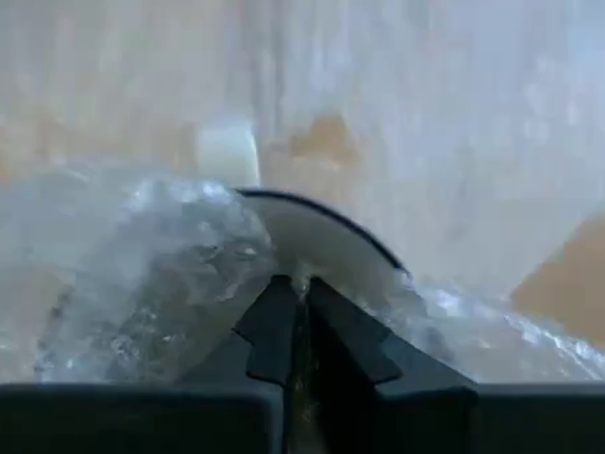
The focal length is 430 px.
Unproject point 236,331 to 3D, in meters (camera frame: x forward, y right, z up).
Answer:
(0.073, -0.011, -0.018)

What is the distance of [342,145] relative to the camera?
7.72 inches

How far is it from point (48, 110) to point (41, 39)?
0.132 feet

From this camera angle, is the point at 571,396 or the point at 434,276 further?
the point at 434,276

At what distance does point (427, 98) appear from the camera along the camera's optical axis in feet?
0.668

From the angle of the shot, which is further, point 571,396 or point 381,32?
point 381,32

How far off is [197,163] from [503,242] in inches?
5.43

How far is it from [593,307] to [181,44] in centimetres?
21.7

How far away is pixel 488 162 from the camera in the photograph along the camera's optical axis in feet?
0.649

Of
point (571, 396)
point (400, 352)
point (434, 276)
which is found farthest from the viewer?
point (434, 276)

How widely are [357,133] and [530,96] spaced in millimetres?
83

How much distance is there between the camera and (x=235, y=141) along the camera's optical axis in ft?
0.643

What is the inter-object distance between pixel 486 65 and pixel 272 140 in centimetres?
10.7

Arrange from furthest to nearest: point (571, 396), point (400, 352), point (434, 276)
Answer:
point (434, 276)
point (400, 352)
point (571, 396)

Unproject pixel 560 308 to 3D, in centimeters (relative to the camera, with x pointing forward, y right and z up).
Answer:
(18.5, 10.6, -3.4)

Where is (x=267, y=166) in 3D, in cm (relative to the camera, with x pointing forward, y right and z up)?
(19.4, -1.6, 2.7)

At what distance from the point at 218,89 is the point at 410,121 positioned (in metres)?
0.091

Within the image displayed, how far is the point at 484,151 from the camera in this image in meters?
0.199

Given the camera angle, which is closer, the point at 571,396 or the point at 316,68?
the point at 571,396

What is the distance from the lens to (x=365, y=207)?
0.190m

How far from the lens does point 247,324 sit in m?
0.075

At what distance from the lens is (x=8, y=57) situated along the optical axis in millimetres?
201

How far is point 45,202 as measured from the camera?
17.6cm
